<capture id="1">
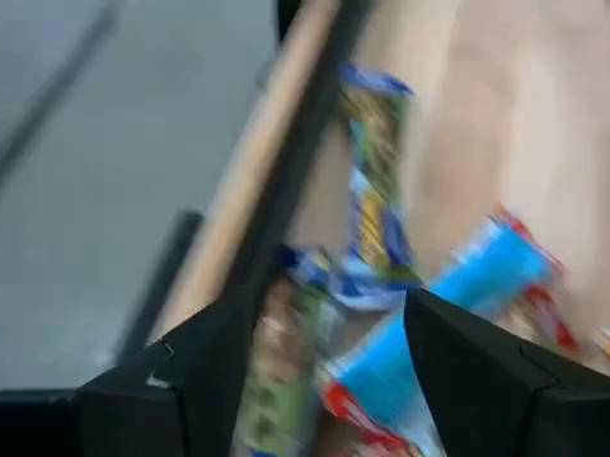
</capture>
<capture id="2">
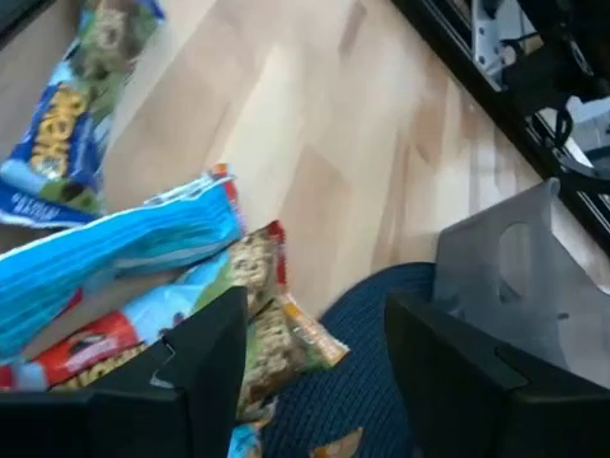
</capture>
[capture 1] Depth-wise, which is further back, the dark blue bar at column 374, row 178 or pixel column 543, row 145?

Pixel column 543, row 145 is deeper.

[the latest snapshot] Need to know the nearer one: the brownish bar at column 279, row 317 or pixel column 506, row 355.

Pixel column 506, row 355.

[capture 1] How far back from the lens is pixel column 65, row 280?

It's about 109.4 centimeters away.

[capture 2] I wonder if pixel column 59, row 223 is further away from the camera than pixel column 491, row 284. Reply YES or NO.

NO

